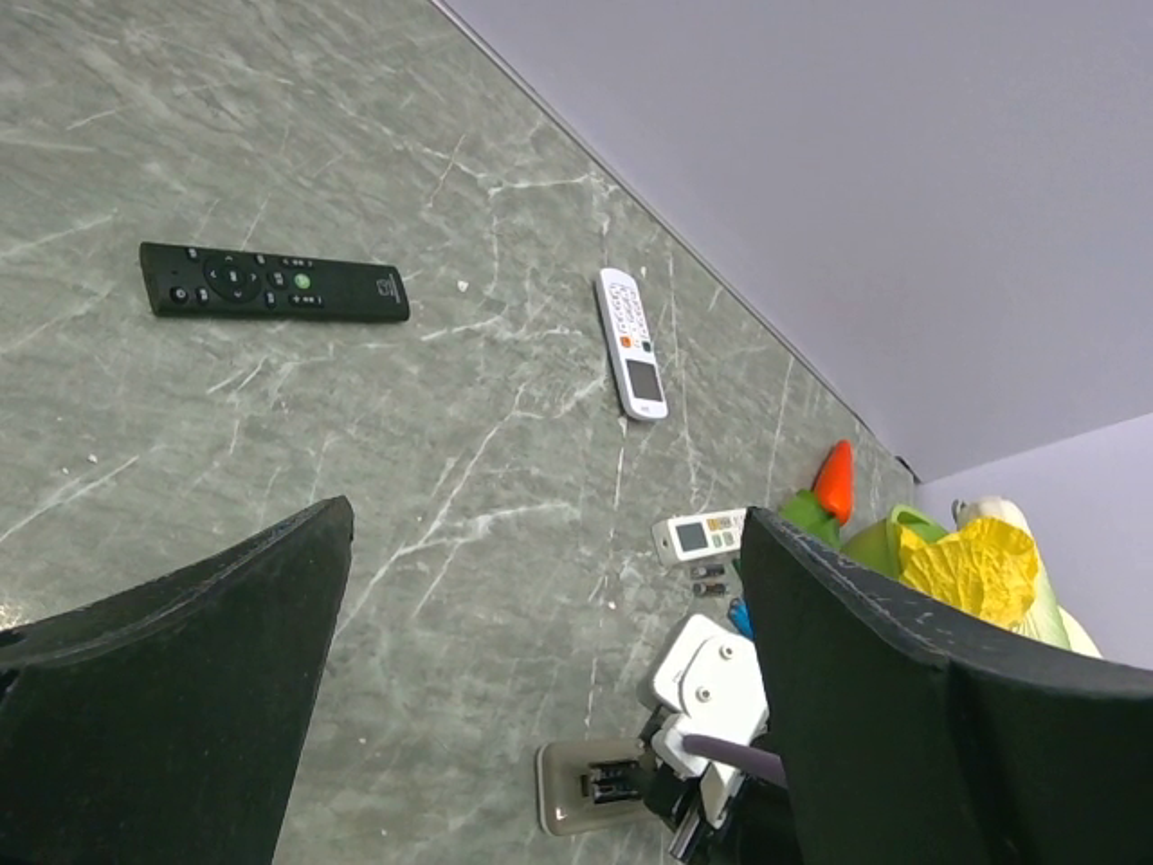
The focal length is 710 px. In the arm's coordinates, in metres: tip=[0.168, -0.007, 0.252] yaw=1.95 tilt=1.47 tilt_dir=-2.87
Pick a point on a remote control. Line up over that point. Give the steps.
Remote control: at (190, 280)
Spot straight below the gripper: (162, 683)
Gap right in the image ≈ -0.048 m (as if seen from straight overhead; perspective puts the point's pixel right of the landing spot)
Gap up in the image ≈ 0.190 m
Image right, in the arm's axes = (cos(yaw), sin(yaw)) = (cos(1.95), sin(1.95)) = (-0.370, 0.929)
Image up, in the arm's axes = (-sin(yaw), cos(yaw)) = (-0.929, -0.370)
Move = gap right × image right + gap up × image up = -0.048 × (-0.370, 0.929) + 0.190 × (-0.929, -0.370) = (-0.159, -0.115) m
Target = tip + move = (0.168, -0.007) + (-0.159, -0.115) = (0.009, -0.122) m
Distance to move = √((-0.159)² + (-0.115)²) = 0.196 m
Lined up before the move (within 0.02 m)? 0.196 ≥ 0.02, so no
